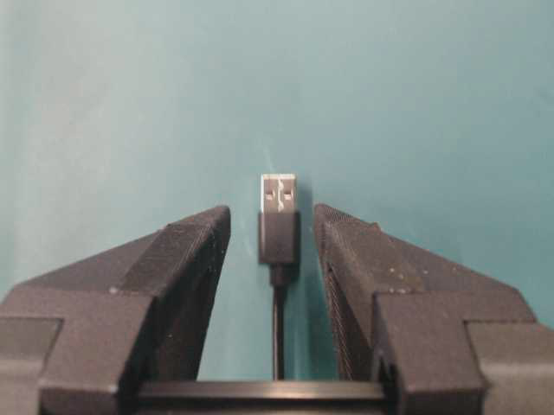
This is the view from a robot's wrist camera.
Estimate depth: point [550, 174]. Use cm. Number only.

16.5

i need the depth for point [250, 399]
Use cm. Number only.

7.4

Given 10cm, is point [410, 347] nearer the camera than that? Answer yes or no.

yes

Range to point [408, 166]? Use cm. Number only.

17.2

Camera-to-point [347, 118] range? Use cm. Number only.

17.9

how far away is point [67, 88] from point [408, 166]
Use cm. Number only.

12.0

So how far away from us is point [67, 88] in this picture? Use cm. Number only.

19.7

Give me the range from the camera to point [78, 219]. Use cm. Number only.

18.2

